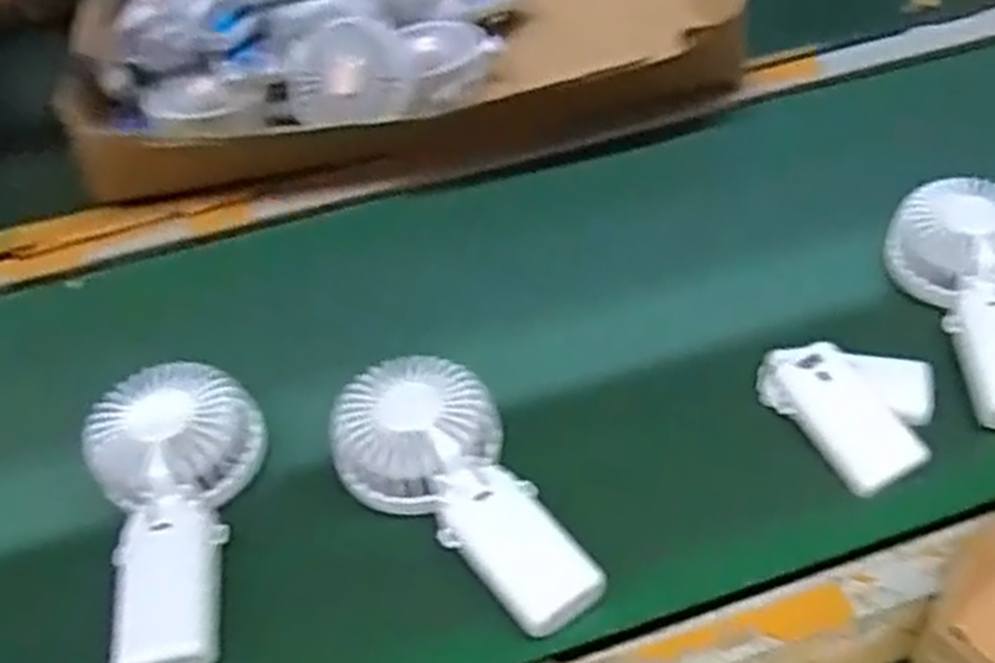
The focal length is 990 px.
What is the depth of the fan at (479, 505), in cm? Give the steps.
Endpoints: (373, 366), (543, 638)
Physical size ~ 16.6 cm
Size in the image = sqrt((543 - 373)**2 + (638 - 366)**2) = 321 px
Depth = focal length * physical size / size in the image = 990 * 16.6 / 321 = 51.2 cm
